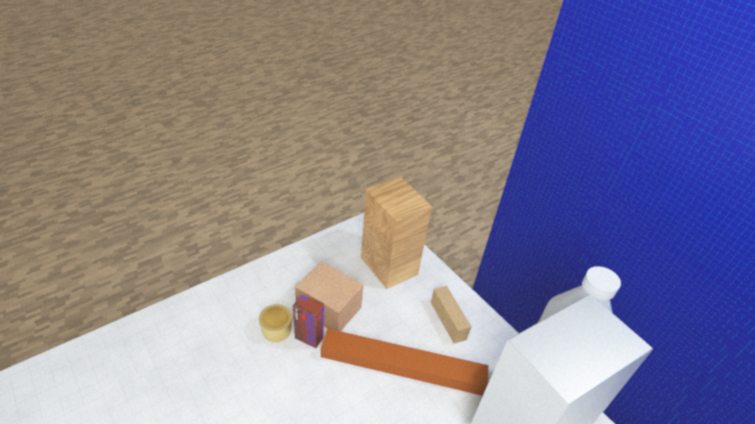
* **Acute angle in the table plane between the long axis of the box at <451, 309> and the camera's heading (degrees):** 25
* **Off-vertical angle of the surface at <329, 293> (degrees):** 90
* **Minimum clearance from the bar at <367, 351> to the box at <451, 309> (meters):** 0.03
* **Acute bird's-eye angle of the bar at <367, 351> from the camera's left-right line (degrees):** 12
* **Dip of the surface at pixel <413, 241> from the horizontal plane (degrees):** 90
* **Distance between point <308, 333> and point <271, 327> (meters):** 0.06
